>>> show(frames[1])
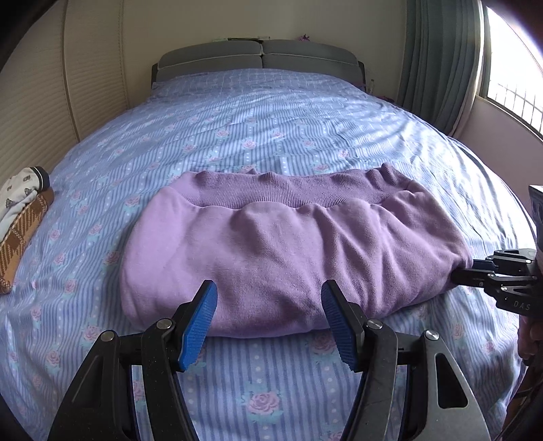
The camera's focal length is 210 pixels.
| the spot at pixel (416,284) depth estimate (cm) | 13.5 |
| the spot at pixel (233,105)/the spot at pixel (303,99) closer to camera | spot at pixel (233,105) |
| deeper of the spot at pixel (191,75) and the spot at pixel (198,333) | spot at pixel (191,75) |
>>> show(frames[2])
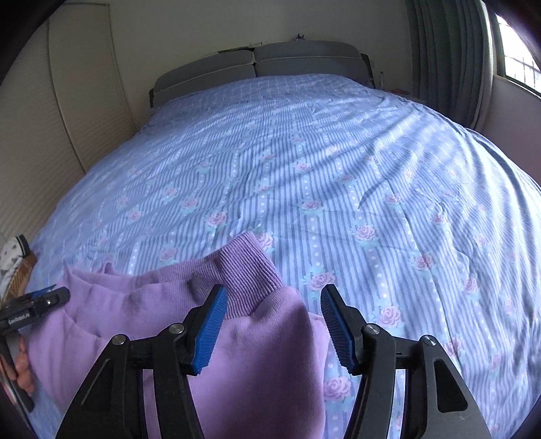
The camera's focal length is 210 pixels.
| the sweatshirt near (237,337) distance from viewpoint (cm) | 12.2 |
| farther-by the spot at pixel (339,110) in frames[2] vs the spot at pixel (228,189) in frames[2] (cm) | 24.7 |
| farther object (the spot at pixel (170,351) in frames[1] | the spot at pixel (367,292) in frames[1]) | spot at pixel (367,292) in frames[1] |
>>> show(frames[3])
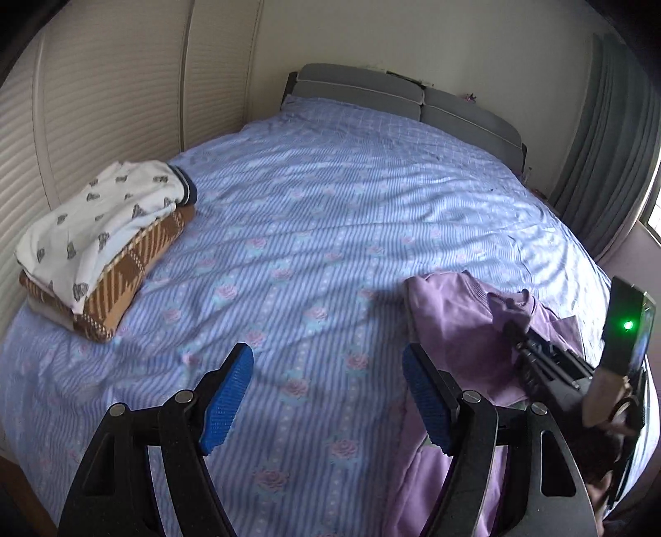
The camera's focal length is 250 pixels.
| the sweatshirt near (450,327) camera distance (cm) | 26.5 |
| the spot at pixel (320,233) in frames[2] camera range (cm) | 19.5 |
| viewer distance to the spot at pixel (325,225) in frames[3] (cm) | 37.9 |
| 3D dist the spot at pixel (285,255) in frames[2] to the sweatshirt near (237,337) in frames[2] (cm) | 8.6 |
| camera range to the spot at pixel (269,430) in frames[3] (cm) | 17.5 |
